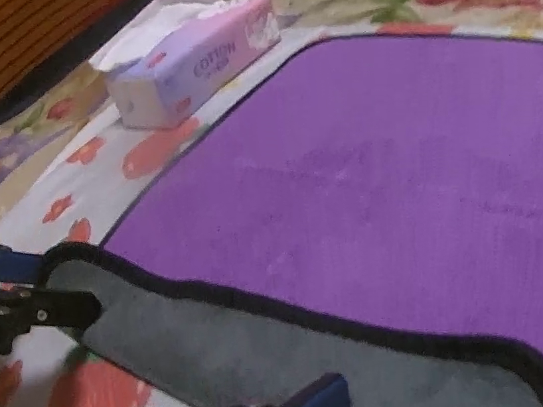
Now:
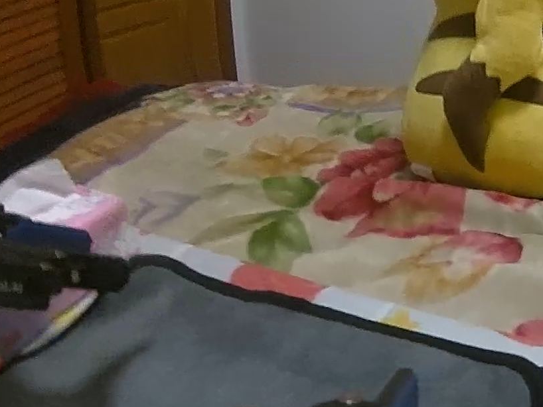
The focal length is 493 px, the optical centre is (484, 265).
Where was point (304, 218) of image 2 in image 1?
[411, 5]
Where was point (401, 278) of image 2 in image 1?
[507, 25]
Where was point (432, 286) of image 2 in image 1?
[532, 27]
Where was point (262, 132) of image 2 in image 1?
out of view
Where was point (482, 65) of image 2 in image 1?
out of view
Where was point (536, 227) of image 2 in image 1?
out of view
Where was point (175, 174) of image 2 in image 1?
[273, 4]
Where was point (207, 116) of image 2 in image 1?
out of view
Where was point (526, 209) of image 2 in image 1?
out of view
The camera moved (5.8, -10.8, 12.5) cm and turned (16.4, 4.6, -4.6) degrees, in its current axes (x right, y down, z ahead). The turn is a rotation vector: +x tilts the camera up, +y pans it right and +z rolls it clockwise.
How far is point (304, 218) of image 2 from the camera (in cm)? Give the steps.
In image 1: (411, 5)
Lens distortion: too large to triangulate
Depth by eye: about 43.2 cm
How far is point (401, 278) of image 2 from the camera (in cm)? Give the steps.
In image 1: (507, 25)
Lens distortion: too large to triangulate
Depth by eye: about 35.7 cm
